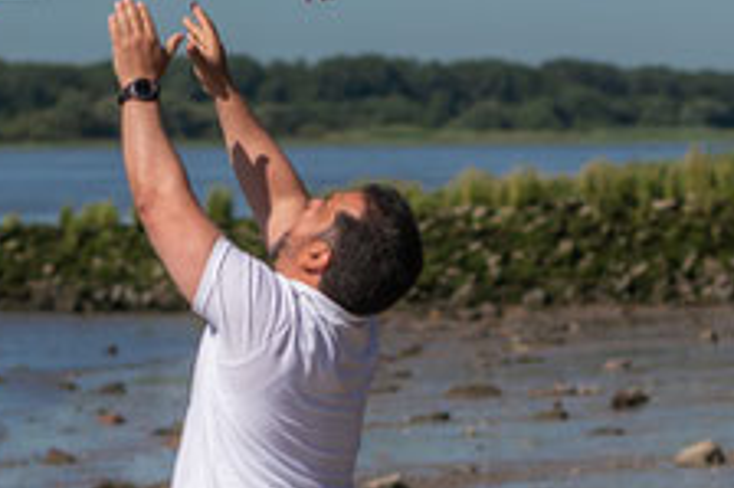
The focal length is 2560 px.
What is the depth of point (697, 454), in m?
17.781
